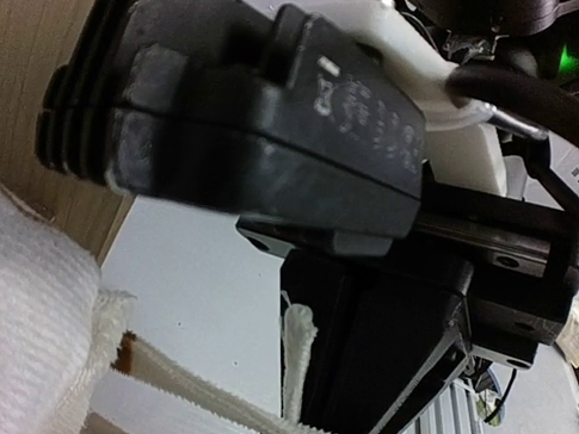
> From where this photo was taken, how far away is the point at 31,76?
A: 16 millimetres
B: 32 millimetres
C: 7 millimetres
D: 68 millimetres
D
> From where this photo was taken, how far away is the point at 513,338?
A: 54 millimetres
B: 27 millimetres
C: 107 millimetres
C
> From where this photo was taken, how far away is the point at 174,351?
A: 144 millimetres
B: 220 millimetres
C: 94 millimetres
B
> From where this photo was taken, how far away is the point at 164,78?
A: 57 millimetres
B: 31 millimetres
B
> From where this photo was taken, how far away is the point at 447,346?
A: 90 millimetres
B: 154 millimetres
A
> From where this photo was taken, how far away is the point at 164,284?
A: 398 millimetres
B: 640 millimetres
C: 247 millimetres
C
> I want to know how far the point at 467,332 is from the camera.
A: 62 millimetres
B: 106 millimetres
B
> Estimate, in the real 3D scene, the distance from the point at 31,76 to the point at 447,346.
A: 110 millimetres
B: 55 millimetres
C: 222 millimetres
A
